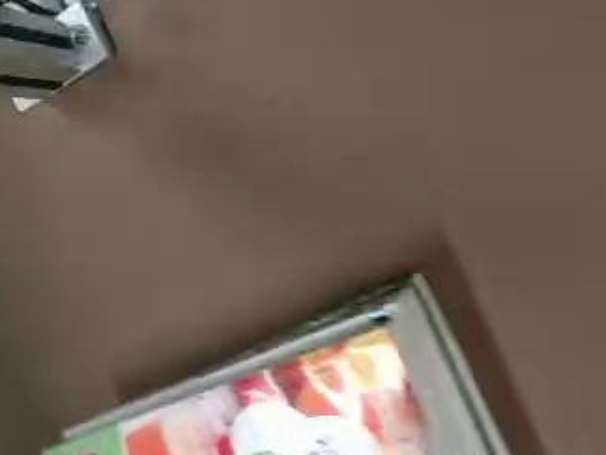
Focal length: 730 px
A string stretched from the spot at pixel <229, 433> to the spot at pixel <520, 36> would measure 27.4 cm.
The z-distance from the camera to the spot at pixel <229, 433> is 41.9 cm.
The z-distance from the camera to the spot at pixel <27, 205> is 50.7 cm.
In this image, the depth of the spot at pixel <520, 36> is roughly 38.1 cm.
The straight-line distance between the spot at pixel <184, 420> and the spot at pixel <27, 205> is 18.6 cm.
